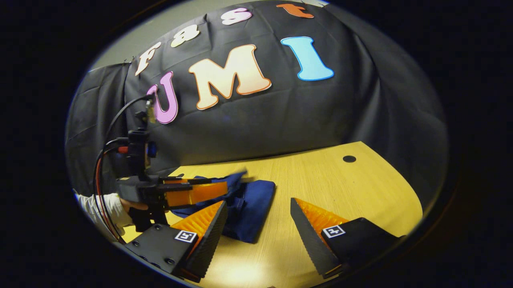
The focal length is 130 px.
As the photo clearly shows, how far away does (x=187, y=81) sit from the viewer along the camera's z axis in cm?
49.8

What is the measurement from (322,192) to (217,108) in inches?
21.64

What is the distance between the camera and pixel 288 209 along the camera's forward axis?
286 mm

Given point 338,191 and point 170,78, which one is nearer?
point 338,191

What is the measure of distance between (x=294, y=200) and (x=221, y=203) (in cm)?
8.9

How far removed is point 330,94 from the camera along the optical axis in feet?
1.401

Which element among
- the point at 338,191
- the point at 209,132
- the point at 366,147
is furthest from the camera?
the point at 209,132

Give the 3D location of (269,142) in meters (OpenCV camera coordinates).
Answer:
(0.056, -0.021, 0.572)

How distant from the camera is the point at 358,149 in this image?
423 millimetres

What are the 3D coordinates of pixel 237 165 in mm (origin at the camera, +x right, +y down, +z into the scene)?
(-93, 103, 607)

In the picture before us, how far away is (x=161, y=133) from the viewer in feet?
2.129

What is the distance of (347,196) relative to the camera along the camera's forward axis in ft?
0.811

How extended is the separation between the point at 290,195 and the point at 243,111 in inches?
16.29

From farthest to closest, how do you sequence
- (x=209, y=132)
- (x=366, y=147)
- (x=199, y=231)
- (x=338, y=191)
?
(x=209, y=132) → (x=366, y=147) → (x=338, y=191) → (x=199, y=231)

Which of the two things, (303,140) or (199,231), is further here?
(303,140)

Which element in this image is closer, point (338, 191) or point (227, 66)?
point (338, 191)

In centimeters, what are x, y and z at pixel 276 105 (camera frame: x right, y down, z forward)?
(7.7, -19.4, 49.4)

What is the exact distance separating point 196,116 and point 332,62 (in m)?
0.707

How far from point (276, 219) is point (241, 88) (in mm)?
545

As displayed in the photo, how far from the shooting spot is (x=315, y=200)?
0.936 ft

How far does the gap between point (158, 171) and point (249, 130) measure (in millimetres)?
872

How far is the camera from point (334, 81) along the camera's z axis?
0.397 metres

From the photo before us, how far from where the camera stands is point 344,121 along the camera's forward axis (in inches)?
18.19
